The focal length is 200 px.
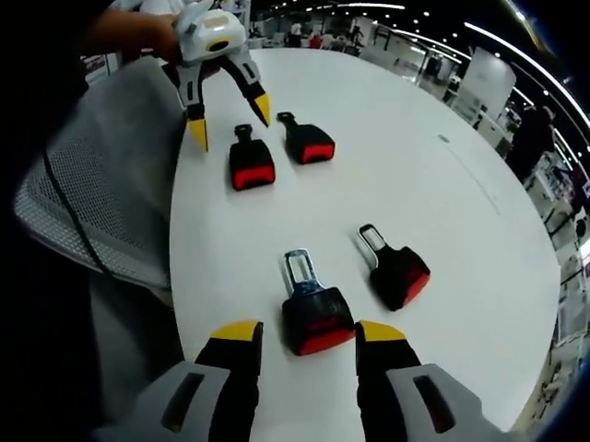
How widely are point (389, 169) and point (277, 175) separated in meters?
0.173

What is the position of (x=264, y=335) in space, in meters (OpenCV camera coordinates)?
(-0.031, 0.091, 0.145)

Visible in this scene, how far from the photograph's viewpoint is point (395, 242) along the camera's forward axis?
0.205 meters

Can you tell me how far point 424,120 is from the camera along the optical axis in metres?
0.448

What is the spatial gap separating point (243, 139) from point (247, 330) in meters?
0.268

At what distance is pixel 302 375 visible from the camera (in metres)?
0.129

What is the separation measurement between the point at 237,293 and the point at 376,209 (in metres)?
0.182

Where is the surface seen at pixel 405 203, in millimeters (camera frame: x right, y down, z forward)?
(142, -34, 239)

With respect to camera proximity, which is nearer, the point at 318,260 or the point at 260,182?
the point at 318,260

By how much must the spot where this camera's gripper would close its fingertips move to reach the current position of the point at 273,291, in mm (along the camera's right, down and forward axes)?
(-29, -5, 41)

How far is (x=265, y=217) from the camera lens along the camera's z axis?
206 millimetres

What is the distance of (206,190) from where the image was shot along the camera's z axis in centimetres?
21.9

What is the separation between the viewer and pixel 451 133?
445mm

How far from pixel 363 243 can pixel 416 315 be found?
9.8 centimetres

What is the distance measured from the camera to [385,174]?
26.5cm

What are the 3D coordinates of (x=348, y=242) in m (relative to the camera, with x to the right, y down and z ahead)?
(0.050, 0.016, 0.199)

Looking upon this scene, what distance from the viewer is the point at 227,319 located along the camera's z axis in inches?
5.82

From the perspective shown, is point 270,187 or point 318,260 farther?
point 270,187

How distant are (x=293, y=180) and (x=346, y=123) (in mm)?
202

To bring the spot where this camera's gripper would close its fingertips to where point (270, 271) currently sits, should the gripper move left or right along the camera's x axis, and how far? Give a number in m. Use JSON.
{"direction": "left", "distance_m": 0.032}

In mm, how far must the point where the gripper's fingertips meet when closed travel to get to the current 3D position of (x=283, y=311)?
26

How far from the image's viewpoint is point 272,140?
28.2cm

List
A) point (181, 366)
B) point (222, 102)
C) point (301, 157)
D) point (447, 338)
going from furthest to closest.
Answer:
point (222, 102)
point (301, 157)
point (447, 338)
point (181, 366)

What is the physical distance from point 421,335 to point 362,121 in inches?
15.56

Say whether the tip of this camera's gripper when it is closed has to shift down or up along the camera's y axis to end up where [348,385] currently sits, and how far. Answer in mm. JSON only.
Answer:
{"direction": "down", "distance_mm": 76}

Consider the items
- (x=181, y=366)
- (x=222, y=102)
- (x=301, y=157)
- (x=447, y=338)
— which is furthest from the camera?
(x=222, y=102)
